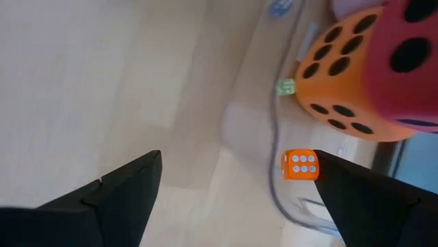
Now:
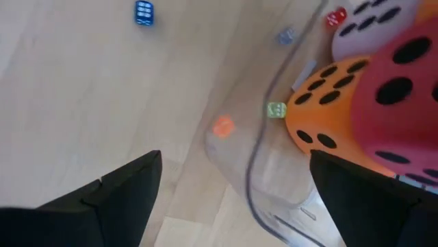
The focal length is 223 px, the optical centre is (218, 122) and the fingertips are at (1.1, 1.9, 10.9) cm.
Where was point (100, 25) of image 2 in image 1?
out of view
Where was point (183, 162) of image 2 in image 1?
[170, 125]
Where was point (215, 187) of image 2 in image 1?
[209, 150]
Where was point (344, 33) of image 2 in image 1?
out of view
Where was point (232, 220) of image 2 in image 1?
[229, 183]
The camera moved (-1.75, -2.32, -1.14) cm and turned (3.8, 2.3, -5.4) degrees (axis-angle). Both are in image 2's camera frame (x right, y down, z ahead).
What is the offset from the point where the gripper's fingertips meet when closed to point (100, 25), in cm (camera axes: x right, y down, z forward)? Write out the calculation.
In image 1: out of view, so can't triangulate
Estimated depth ~ 16.6 cm
Right of the camera = (x - centre x) * depth / focal length = (100 - 218) * 16.6 / 223 = -8.8 cm
Down from the camera = (y - centre y) * depth / focal length = (25 - 122) * 16.6 / 223 = -7.2 cm
Offset = (right, down, depth) - fingertips = (-8.8, -7.2, 16.6) - (1.1, 1.9, 10.9) = (-9.9, -9.1, 5.7) cm
Between the fingers? no
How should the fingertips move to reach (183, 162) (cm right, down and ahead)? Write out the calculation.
In image 1: (170, 125)
Lens distortion: small
Corrected for the turn = (170, 125) rotated by (-3.8, -2.3, 5.4) degrees = (160, 135)
Shift in y = 135 - 162 = -27 px
Pixels from centre = 135 - 122 = 13 px
Depth = (focal length * move down - pixels from centre * move ahead) / shift = (223 * (-2.32) - 13 * (-1.14)) / (-27) = (-517.36 - (-14.82)) / (-27) = -502.54 / (-27) = 18.6 cm
Right of the camera = (x - centre x) * depth / focal length = (183 - 218) * 18.6 / 223 = -2.9 cm
Down from the camera = (y - centre y) * depth / focal length = (162 - 122) * 18.6 / 223 = 3.3 cm
Offset = (right, down, depth) - fingertips = (-2.9, 3.3, 18.6) - (1.1, 1.9, 10.9) = (-4.0, 1.4, 7.7) cm
Between the fingers? no
